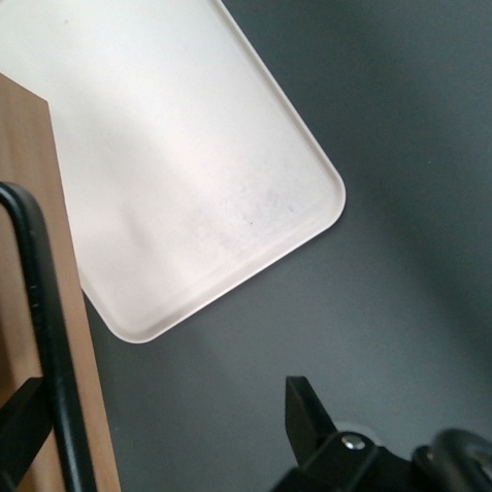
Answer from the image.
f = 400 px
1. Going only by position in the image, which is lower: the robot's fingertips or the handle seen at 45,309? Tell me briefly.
The robot's fingertips are lower in the image.
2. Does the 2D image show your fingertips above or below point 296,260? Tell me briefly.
In the 2D image, the fingertips are below point 296,260.
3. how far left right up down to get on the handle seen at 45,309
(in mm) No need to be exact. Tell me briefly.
40 mm left and 33 mm up, then it's aligned.
